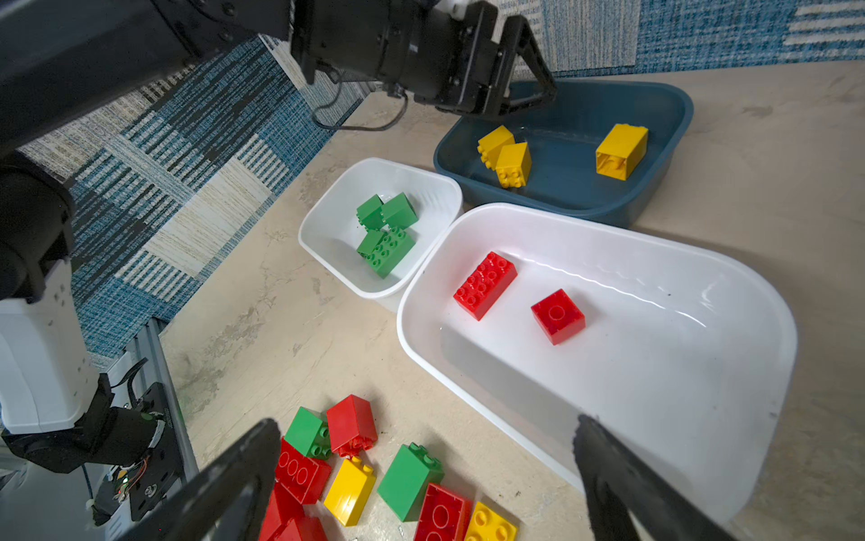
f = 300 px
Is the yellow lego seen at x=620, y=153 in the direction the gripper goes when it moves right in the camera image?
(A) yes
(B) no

A

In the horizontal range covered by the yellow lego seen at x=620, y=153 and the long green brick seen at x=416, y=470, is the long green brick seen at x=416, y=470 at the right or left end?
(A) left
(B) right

A

